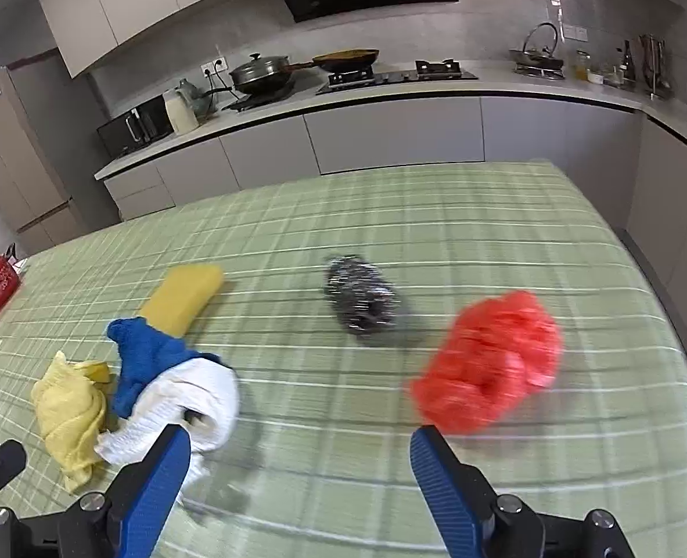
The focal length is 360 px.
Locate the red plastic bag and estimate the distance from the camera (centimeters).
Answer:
[489,368], 17.3 centimeters

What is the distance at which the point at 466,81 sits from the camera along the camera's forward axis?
1.279 meters

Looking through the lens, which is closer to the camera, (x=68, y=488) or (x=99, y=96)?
(x=68, y=488)

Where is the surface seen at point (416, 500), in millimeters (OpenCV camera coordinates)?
(42, 115, 161)

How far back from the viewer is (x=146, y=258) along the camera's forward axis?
44.6cm

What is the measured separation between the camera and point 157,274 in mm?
399

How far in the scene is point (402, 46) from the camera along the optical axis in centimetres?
162.5

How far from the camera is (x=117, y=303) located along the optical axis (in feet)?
1.227

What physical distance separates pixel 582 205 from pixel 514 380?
307mm

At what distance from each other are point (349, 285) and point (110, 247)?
49.5cm

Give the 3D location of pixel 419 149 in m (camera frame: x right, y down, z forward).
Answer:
(0.343, -0.577, 1.485)

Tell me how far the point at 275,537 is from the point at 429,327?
0.175 m

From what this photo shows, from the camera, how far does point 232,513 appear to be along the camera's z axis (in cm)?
16.8

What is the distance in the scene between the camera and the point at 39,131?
1.354 metres

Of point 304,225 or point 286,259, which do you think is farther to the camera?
point 304,225

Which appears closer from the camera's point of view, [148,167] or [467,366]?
[467,366]

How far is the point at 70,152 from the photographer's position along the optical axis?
1605 millimetres

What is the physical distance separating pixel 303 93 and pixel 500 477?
1.780 meters
